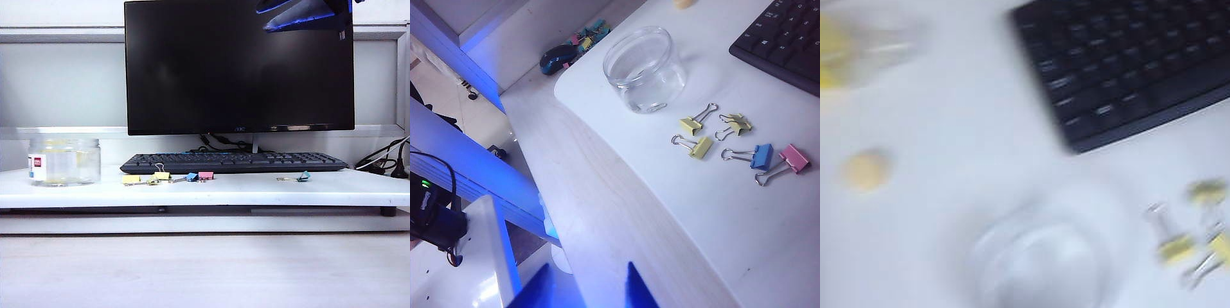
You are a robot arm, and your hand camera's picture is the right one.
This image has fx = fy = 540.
The distance from the spot at (891, 272) to the box @ (1041, 278) is 124 millimeters.
From where the picture was taken, the spot at (858, 1) is about 568 millimeters away.
The spot at (895, 66) appears at a camera distance of 533 millimeters.
Measured from the camera, the box @ (1041, 278) is 435 millimeters away.
From the viewpoint of this photo, the spot at (885, 173) is 496 millimeters away.
When the spot at (1106, 298) and the spot at (943, 125) are compared by camera distance, the farther is the spot at (943, 125).
